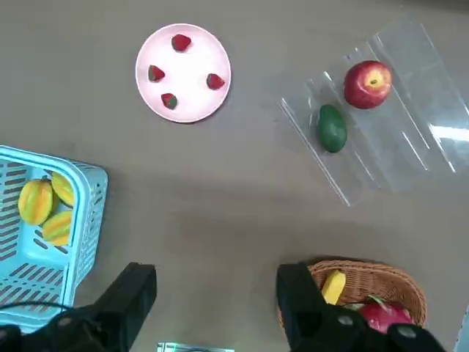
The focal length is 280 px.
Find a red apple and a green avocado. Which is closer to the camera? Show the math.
Red apple: pixel (368, 80), depth: about 47.1 cm
Green avocado: pixel (331, 128), depth: about 55.8 cm
Depths: 47.1 < 55.8
Closer: red apple
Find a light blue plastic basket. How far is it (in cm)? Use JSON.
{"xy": [42, 271], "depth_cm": 63.3}
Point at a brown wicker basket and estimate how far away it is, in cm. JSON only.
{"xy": [382, 280], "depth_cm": 68.4}
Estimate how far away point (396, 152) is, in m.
0.653
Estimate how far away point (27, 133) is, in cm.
62.3
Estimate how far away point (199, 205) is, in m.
0.662
